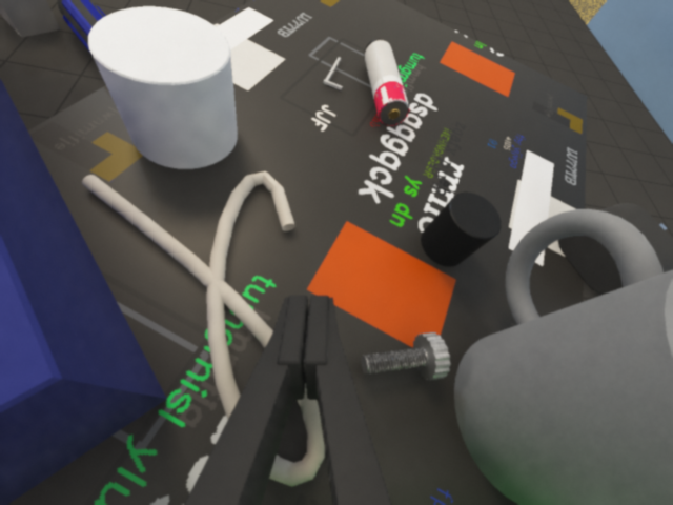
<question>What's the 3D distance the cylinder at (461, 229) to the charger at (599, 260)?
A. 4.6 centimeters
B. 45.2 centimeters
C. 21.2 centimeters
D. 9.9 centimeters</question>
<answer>D</answer>
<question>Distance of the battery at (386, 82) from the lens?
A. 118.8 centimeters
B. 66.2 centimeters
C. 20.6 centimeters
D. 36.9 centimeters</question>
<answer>C</answer>
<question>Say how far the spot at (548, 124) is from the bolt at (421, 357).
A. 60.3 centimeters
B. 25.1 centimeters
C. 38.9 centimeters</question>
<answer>B</answer>
